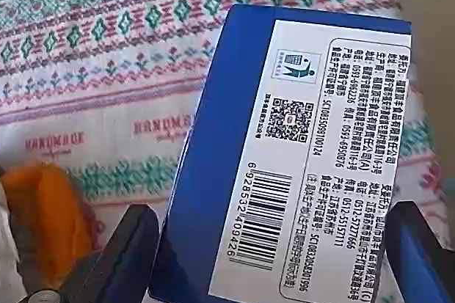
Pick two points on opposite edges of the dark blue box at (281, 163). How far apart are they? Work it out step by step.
Real span: about 5.7 cm
Endpoints: (186, 140), (394, 191)
Span in the image = sqrt((394 - 186)^2 + (191 - 140)^2) = 214 px
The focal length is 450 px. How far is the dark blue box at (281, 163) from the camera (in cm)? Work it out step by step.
Distance from the camera = focal length * real span / span in the image = 450 * 5.7 / 214 = 12.0 cm
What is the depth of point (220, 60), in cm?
13.0
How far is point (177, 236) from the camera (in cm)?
11.2
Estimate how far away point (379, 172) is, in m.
0.110
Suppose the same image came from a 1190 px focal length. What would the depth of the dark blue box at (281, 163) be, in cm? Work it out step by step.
Distance from the camera = focal length * real span / span in the image = 1190 * 5.7 / 214 = 31.7 cm
